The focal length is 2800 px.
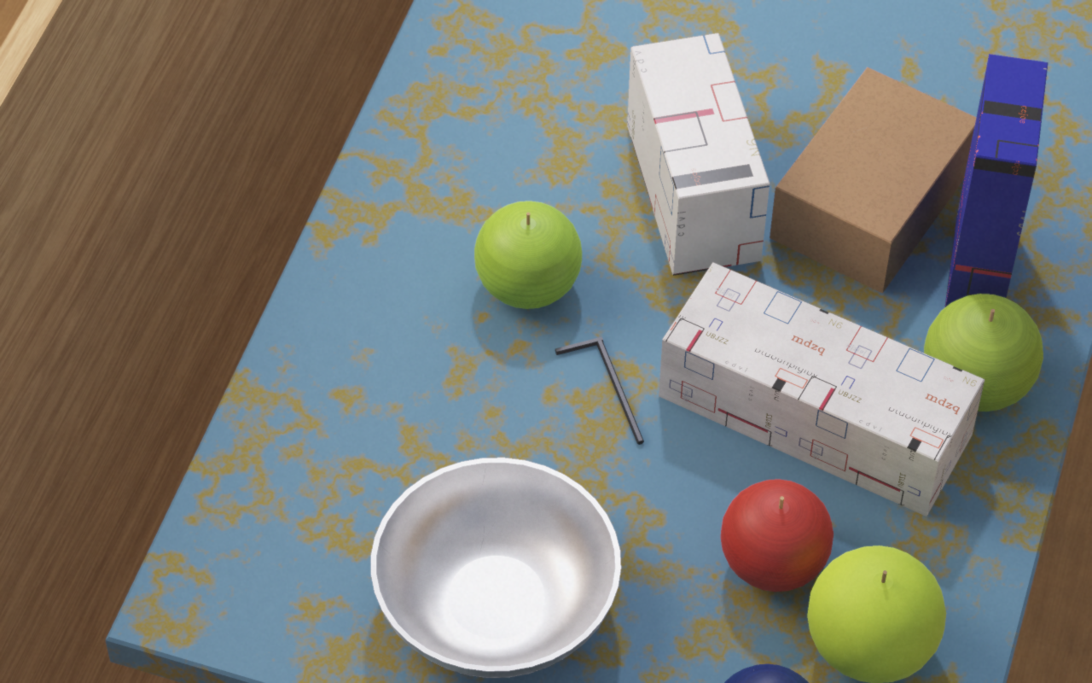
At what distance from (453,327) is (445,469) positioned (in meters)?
0.149

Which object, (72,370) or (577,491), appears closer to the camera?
(577,491)

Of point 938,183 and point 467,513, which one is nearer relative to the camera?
point 467,513

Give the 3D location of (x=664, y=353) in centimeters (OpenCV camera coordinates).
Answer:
(7.4, 0.7, 176.4)

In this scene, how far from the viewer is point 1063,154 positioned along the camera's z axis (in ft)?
6.324

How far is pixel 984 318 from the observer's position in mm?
1757

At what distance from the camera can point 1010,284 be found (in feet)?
6.104

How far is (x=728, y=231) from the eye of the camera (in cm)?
183.6

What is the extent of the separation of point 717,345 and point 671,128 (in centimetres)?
16.4

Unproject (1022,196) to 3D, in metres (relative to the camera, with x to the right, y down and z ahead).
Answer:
(0.295, -0.089, 1.733)

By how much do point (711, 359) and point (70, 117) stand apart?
1.470ft

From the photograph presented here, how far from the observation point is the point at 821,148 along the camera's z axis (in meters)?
1.858

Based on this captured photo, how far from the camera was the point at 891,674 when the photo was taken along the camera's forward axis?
164.4 cm

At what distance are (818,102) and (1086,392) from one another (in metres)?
0.985

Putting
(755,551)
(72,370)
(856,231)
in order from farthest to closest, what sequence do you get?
(72,370) > (856,231) > (755,551)

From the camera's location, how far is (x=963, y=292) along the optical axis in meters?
1.819

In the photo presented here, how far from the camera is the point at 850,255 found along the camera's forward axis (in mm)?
1845
